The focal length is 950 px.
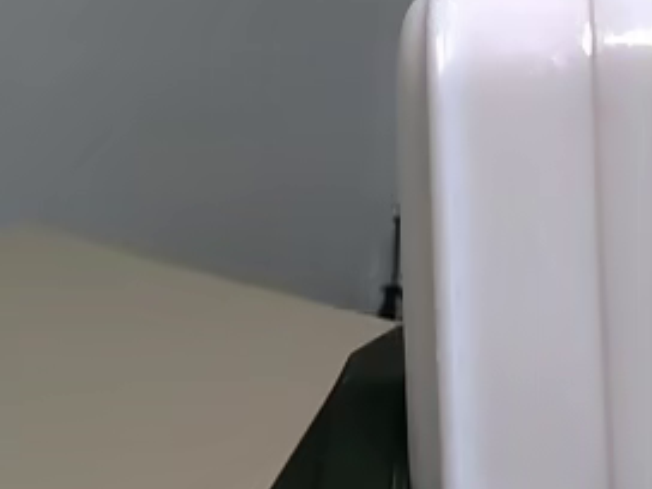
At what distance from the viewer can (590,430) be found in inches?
3.11

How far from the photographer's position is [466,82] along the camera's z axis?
0.083m

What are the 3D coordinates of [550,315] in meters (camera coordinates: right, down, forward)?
(0.020, 0.006, 0.081)

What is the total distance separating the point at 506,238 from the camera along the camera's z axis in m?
0.082

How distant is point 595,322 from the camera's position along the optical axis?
80mm

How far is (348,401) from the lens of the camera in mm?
97

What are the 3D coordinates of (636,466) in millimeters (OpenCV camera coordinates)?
(27, 19, 78)

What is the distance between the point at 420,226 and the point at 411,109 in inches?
0.42

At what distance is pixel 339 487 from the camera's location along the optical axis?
84 millimetres

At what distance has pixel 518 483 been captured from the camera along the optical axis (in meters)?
0.079

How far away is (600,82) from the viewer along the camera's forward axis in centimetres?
8.3

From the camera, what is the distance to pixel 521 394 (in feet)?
0.262

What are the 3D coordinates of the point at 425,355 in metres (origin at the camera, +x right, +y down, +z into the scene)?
(0.009, 0.010, 0.083)
